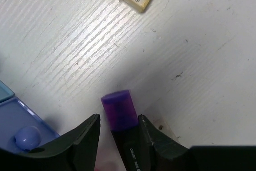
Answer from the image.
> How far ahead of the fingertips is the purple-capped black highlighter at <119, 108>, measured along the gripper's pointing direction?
1.0 cm
